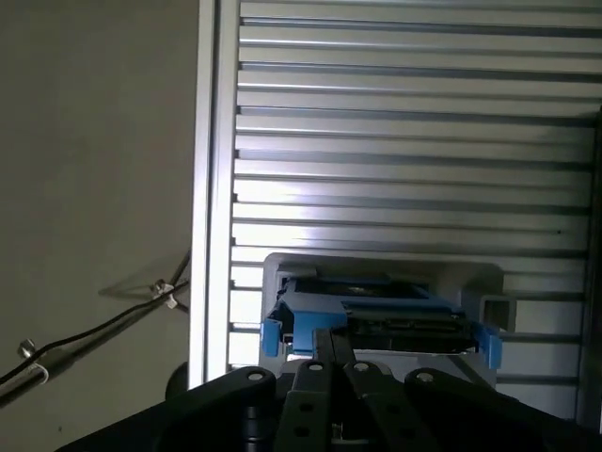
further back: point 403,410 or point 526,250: Point 526,250
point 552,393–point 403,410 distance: 35.4cm
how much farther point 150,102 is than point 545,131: 82.5cm
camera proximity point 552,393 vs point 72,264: Point 552,393
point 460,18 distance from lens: 34.0cm
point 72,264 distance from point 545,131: 128.9cm
